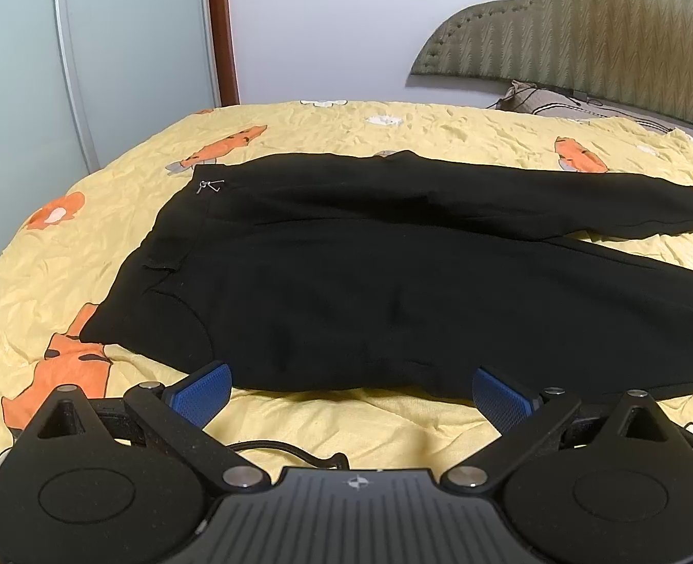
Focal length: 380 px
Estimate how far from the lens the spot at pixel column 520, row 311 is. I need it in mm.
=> Around 236 millimeters.
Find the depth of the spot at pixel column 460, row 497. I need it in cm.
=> Around 5.4 centimeters.
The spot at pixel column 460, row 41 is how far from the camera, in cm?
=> Around 115.9 centimeters.
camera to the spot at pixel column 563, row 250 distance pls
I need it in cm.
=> Around 27.9 centimeters.
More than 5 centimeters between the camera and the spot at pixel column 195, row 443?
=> Yes.
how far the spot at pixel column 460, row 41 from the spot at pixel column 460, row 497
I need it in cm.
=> Around 148.9 centimeters.
